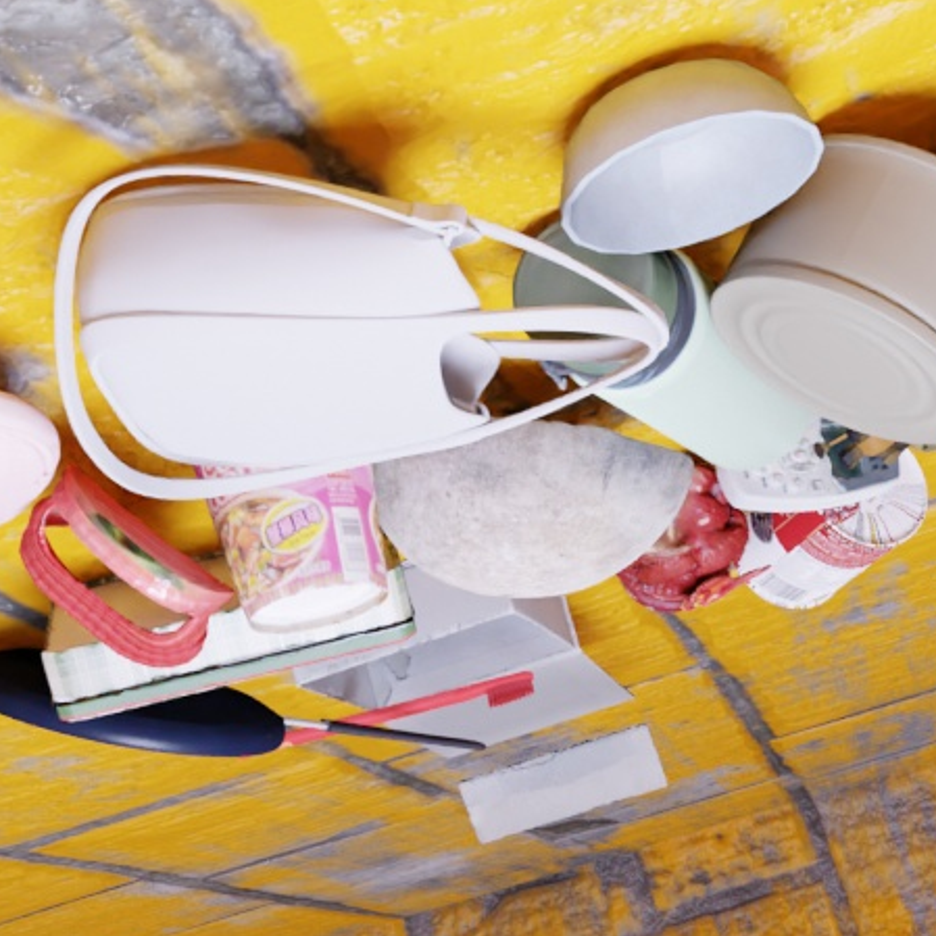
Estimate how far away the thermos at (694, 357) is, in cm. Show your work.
Edges: (550, 226), (768, 465)
Physical span across the view ~ 15.4 cm
Apparent span = sqrt((768 - 550)**2 + (465 - 226)**2) = 323 px
Focal length ~ 1910 px
Distance = focal length * physical span / apparent span = 1910 * 15.4 / 323 = 91.1 cm
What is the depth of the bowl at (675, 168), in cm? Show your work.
Edges: (559, 214), (820, 133)
Physical span across the view ~ 10.8 cm
Apparent span = sqrt((820 - 559)**2 + (214 - 133)**2) = 273 px
Distance = focal length * physical span / apparent span = 1910 * 10.8 / 273 = 75.6 cm
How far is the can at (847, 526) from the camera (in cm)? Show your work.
Edges: (740, 574), (928, 494)
Physical span across the view ~ 13.4 cm
Apparent span = sqrt((928 - 740)**2 + (574 - 494)**2) = 204 px
Distance = focal length * physical span / apparent span = 1910 * 13.4 / 204 = 125.5 cm
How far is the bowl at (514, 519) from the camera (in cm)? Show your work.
Edges: (392, 544), (695, 463)
Physical span across the view ~ 16.5 cm
Apparent span = sqrt((695 - 392)**2 + (544 - 463)**2) = 314 px
Distance = focal length * physical span / apparent span = 1910 * 16.5 / 314 = 100.4 cm
